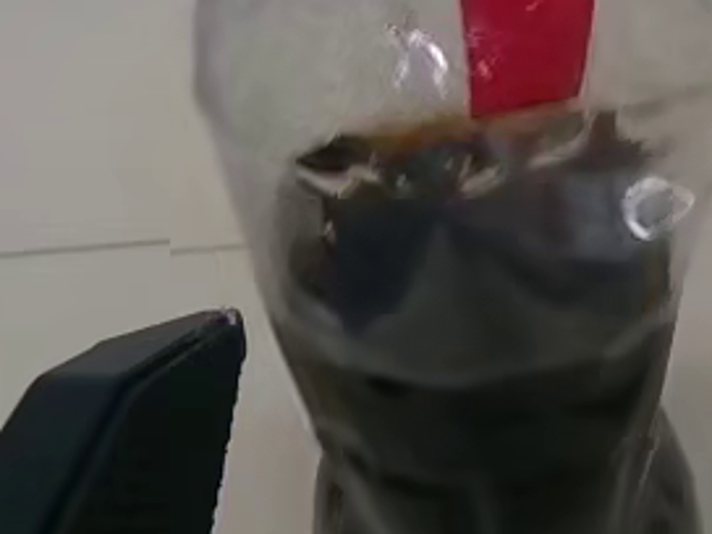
1. I'd like to know which is nearer the camera: the point at (336, 417) or the point at (37, 490).
point at (37, 490)
2. Tell me how far into the scene the point at (585, 40) sits, measured from the camera. Give it in metres. Just the number.
0.089
3. How far does the point at (506, 391) lie from the point of view of this shot in metres? Just the number.
0.103
4. Estimate the distance between the camera and the point at (477, 98). Give it in metres. Just the number.
0.089
5. Is distance camera to the point at (90, 477) smaller than 0.043 meters? Yes or no?
no
